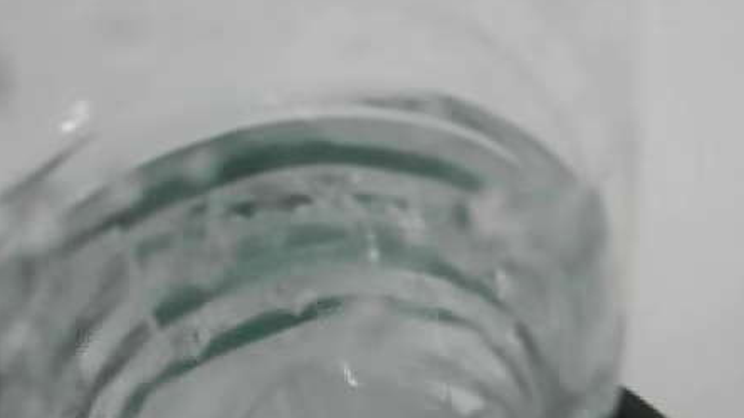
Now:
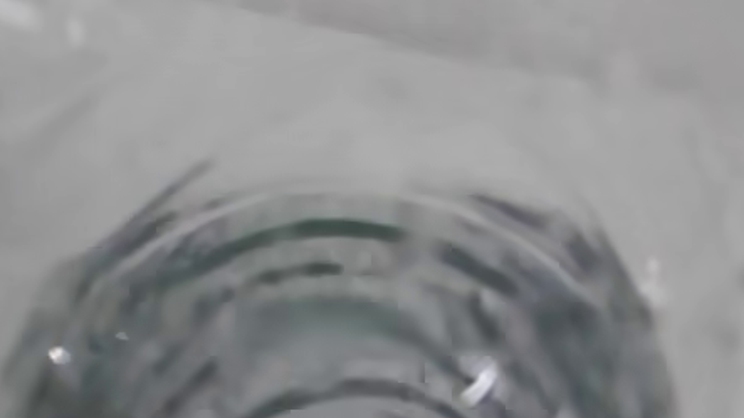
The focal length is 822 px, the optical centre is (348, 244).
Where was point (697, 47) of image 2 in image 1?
out of view
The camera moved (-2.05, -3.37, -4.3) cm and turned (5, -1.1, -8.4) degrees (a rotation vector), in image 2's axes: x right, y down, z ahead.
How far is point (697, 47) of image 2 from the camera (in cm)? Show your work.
Same point in image 1: out of view, so can't triangulate
Estimated depth ~ 38.8 cm
